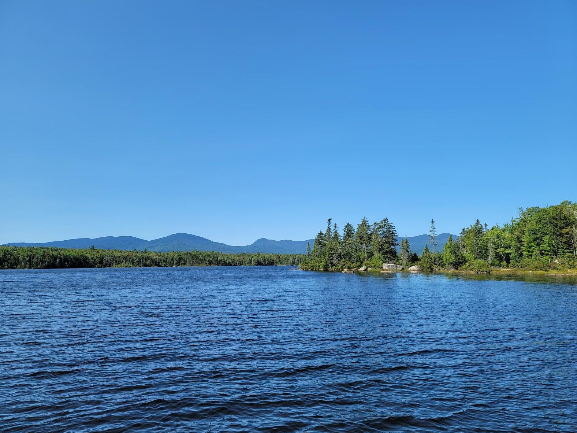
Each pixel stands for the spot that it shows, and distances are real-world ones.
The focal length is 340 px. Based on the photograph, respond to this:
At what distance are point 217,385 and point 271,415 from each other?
494 centimetres

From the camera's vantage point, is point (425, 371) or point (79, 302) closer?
point (425, 371)

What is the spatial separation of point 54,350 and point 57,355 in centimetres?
207

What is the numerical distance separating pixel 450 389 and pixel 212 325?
82.2 feet

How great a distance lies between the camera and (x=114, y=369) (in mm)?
22483

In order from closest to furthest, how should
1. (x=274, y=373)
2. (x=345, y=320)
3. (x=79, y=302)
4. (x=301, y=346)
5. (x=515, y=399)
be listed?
1. (x=515, y=399)
2. (x=274, y=373)
3. (x=301, y=346)
4. (x=345, y=320)
5. (x=79, y=302)

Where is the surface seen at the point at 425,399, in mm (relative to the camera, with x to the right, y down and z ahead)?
(7165, 9623, 17901)

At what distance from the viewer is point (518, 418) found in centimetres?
1589

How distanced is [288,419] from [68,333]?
27.4 metres

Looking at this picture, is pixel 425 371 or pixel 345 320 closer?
pixel 425 371

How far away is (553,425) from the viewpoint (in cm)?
1538

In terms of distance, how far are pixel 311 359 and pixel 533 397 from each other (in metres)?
13.2

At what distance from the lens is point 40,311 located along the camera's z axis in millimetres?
46677

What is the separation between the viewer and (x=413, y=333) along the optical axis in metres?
33.5

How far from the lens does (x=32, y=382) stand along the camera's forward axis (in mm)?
20197

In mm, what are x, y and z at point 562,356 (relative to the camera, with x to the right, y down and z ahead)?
(20333, 10418, 25409)

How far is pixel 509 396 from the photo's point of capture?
59.9ft

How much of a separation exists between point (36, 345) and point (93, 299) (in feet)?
113

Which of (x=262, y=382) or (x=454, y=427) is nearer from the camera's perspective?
(x=454, y=427)

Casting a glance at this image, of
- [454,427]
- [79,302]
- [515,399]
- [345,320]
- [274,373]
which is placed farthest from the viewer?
[79,302]

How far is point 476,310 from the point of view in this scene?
4704cm

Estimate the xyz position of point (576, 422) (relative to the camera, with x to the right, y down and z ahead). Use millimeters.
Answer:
(13085, 9421, 15575)

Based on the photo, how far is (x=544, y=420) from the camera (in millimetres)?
15842
